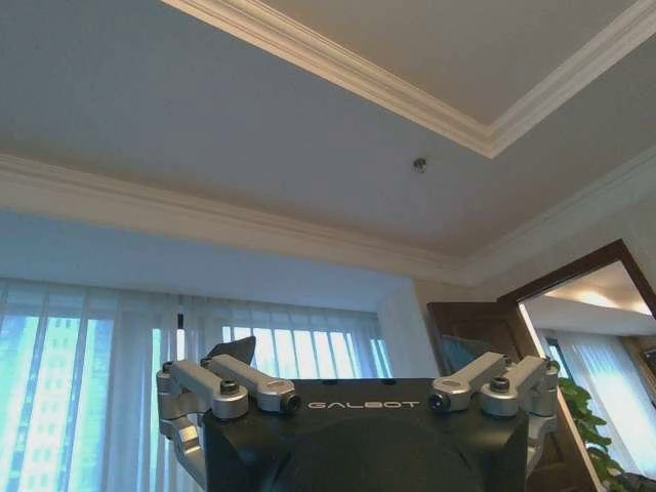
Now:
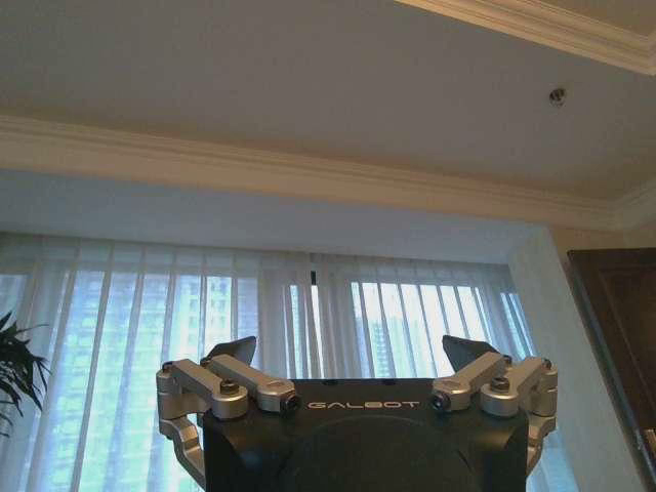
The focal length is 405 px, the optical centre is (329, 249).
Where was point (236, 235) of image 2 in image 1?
[90, 271]
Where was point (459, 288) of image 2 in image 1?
[332, 334]
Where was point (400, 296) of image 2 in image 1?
[273, 341]
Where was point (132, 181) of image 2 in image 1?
out of view
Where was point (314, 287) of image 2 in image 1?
[180, 331]
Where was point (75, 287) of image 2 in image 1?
out of view
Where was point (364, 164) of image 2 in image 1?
[242, 207]
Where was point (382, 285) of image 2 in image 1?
[256, 330]
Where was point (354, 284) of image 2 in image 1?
[225, 328]
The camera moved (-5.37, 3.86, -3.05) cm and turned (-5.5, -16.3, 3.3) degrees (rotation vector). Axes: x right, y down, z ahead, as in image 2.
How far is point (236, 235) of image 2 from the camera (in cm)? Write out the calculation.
Match in image 1: (90, 271)
Lens distortion: small
Without the rotation = (90, 271) rotated by (5.5, 16.3, -3.3) degrees = (227, 241)
Shift in x = 227 - 236 = -9 px, too small to triangulate
Estimated depth ≈ 242.2 cm
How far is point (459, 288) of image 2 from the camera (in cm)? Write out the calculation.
Match in image 1: (332, 334)
Lens distortion: small
Without the rotation = (332, 334) rotated by (5.5, 16.3, -3.3) degrees = (454, 293)
Shift in x = 454 - 459 = -5 px, too small to triangulate
Estimated depth ≈ 332.7 cm
